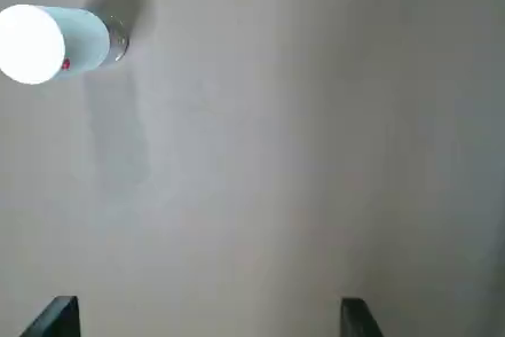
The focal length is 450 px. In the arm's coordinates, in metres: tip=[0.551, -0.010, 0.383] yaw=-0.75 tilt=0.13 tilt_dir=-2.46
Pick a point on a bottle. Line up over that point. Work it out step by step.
Bottle: at (57, 41)
Going straight down, the gripper lands at: (240, 119)
Gap right in the picture ~ -0.135 m
Gap up in the picture ~ 0.090 m
Picture right, in the arm's axes = (cos(yaw), sin(yaw)) = (cos(-0.75), sin(-0.75)) = (0.732, -0.682)
Picture up, in the arm's axes = (-sin(yaw), cos(yaw)) = (0.682, 0.732)
Move = gap right * picture right + gap up * picture up = -0.135 * (0.732, -0.682) + 0.090 * (0.682, 0.732) = (-0.037, 0.158) m
Target = tip + move = (0.551, -0.010) + (-0.037, 0.158) = (0.514, 0.148) m
Length of the move = sqrt((-0.037)**2 + 0.158**2) = 0.162 m
Already lined up (within 0.02 m)? 0.162 >= 0.02, so no
